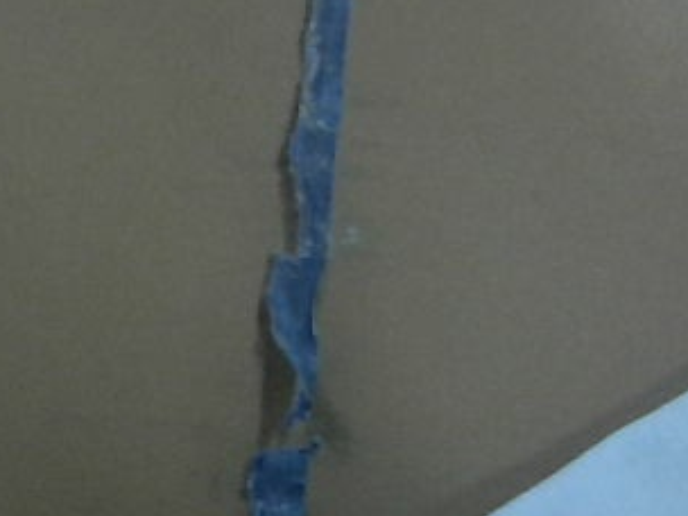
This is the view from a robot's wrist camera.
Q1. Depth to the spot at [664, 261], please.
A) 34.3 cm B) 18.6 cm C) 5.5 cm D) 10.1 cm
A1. B

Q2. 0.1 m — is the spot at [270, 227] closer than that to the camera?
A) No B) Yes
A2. A

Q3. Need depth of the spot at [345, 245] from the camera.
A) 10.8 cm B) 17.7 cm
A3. B

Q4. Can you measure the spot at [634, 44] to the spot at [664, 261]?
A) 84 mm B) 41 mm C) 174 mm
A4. B

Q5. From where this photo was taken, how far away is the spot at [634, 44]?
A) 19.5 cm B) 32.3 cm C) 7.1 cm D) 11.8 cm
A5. A

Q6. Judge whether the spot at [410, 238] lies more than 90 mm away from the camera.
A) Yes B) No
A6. A

